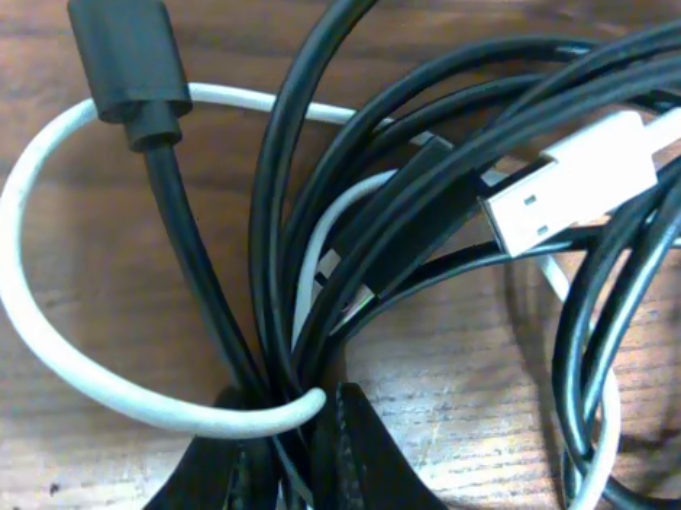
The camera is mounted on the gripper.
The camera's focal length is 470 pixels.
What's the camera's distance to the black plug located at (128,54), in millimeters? That's 64 mm.
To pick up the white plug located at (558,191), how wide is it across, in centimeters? Looks like 1.3 cm.
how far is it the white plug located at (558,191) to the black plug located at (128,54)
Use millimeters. Around 65 mm.
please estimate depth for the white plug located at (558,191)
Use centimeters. The white plug located at (558,191) sits about 7.0 cm away.
